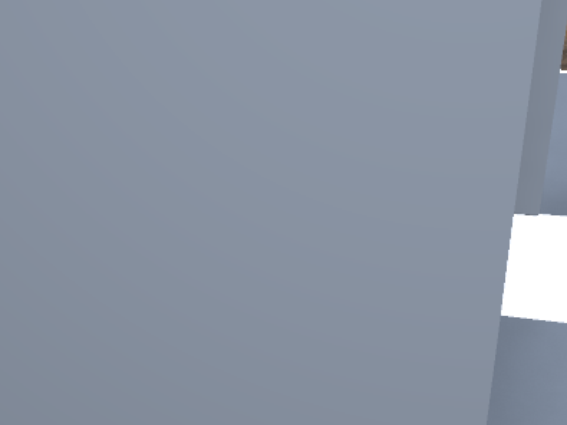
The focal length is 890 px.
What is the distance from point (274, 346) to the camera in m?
0.38

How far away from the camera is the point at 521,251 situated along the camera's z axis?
672 millimetres

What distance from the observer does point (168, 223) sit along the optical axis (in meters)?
0.36

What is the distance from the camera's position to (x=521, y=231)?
701 mm

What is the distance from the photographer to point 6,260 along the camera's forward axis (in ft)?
1.27

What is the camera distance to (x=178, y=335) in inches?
15.25

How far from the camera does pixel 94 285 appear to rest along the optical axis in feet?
1.26

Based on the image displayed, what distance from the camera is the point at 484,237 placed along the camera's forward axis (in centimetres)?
33.8

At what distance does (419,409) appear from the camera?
379 millimetres
